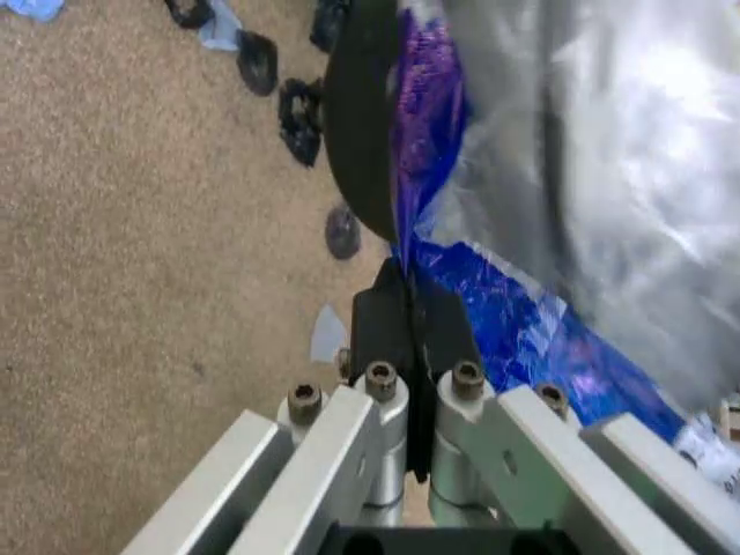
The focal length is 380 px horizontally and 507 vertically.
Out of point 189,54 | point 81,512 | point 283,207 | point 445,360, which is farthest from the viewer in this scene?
point 283,207

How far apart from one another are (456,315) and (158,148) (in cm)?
36.6

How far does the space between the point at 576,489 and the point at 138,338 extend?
385mm

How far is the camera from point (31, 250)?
0.996ft

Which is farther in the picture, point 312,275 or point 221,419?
point 312,275

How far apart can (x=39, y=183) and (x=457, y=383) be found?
376 millimetres

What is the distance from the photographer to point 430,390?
0.095 meters

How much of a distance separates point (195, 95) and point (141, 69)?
2.04 inches

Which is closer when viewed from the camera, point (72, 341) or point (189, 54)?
point (72, 341)

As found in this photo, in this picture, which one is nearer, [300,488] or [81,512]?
[300,488]

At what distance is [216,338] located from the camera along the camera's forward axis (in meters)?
0.403

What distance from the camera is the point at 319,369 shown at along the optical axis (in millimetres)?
492

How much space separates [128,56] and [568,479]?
43.6 cm

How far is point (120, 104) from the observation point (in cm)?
35.0

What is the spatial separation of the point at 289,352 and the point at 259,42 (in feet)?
0.928

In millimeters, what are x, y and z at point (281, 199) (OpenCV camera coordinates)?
(-108, -77, 465)

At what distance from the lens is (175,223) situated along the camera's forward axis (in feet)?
1.244

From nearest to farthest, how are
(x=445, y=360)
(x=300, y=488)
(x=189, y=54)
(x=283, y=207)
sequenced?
(x=300, y=488) → (x=445, y=360) → (x=189, y=54) → (x=283, y=207)

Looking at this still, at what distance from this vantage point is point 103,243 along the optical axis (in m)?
0.337

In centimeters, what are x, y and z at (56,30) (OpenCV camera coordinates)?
(-26.9, -16.2, 31.9)

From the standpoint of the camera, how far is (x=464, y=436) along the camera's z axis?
0.087 metres

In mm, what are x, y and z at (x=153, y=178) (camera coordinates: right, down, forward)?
(-213, -76, 367)

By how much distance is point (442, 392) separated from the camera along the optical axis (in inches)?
3.55
